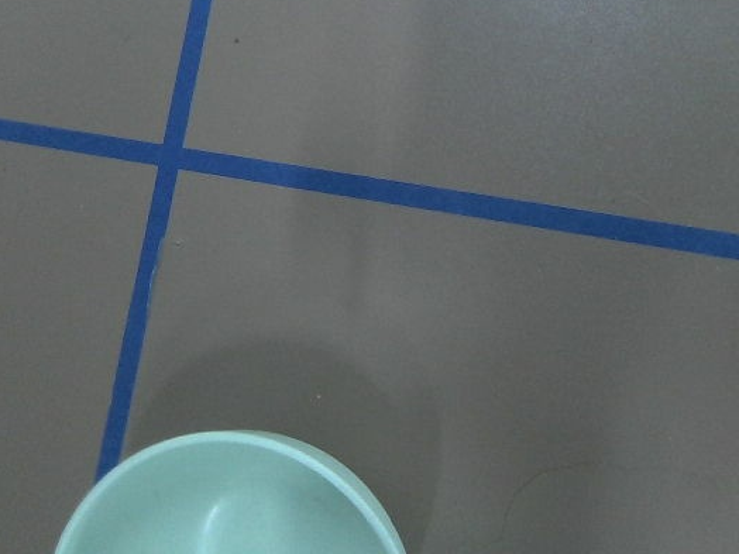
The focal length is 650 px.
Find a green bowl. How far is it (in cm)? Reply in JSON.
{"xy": [208, 491], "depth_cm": 26.5}
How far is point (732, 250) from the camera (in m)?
0.254
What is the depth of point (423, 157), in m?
0.276
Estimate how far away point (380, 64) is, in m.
0.282
